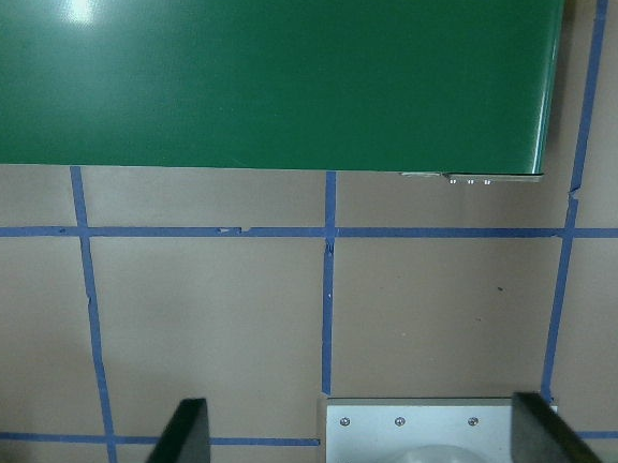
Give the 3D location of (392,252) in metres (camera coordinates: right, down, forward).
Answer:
(0.084, 0.021, 0.501)

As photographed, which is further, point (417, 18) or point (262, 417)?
point (262, 417)

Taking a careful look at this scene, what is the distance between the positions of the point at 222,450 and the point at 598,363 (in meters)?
0.43

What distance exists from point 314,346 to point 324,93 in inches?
10.74

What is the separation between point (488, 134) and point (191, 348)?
366 millimetres

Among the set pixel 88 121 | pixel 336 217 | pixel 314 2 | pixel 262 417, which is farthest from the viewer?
pixel 262 417

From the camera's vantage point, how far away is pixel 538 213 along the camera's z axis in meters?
0.49

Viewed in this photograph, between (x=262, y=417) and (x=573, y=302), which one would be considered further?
(x=262, y=417)

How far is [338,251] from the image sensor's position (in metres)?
0.50

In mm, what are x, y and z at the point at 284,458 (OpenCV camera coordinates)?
(-28, 261, 576)

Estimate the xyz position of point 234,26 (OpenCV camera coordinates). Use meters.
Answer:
(-0.056, -0.155, 0.377)

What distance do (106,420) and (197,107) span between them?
382 millimetres

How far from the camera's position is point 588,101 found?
453 millimetres

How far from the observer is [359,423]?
0.55 m

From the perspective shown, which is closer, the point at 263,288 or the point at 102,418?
the point at 263,288

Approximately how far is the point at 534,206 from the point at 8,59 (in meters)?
0.47

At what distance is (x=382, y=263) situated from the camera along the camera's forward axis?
0.50 m

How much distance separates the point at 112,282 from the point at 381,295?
0.910 ft

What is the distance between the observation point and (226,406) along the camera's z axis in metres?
0.56

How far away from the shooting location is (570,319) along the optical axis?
0.52 meters

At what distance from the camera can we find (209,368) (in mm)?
544

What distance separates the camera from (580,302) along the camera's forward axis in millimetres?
512

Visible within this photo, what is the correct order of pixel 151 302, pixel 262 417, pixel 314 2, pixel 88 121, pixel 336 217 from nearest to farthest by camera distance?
1. pixel 314 2
2. pixel 88 121
3. pixel 336 217
4. pixel 151 302
5. pixel 262 417
